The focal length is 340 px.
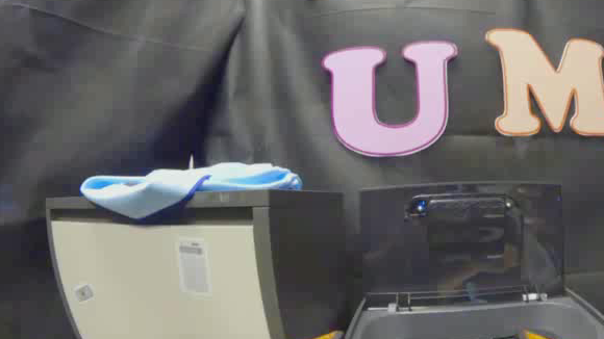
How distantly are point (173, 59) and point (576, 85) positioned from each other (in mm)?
936

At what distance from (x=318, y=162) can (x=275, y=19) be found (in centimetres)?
47.8

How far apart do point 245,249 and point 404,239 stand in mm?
321

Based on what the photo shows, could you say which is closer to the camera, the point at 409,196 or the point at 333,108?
the point at 409,196

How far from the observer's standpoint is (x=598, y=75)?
57.5cm

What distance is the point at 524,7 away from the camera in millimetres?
657

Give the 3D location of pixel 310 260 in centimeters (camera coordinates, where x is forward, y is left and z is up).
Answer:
(37.8, -0.6, -11.7)

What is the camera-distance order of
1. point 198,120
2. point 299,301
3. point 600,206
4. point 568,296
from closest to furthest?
point 299,301, point 568,296, point 600,206, point 198,120

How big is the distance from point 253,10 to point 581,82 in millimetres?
888

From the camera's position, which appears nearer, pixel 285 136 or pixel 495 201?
pixel 495 201

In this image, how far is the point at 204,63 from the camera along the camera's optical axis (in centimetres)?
78.5

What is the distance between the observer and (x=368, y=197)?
0.549 m

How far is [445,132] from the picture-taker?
2.274 ft

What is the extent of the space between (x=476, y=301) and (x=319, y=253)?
11.39 inches

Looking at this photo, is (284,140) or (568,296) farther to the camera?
(284,140)

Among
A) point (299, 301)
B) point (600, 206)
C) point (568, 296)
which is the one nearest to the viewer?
point (299, 301)

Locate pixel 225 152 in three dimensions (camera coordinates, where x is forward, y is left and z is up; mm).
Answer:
(841, 195, 51)

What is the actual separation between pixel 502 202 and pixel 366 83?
450mm

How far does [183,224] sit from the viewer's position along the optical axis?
312mm

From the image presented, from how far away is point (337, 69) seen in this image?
2.606 feet

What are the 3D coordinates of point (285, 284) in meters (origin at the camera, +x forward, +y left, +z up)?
(0.302, 0.021, -0.119)

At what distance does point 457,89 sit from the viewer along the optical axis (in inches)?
27.15

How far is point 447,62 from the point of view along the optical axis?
2.302 feet
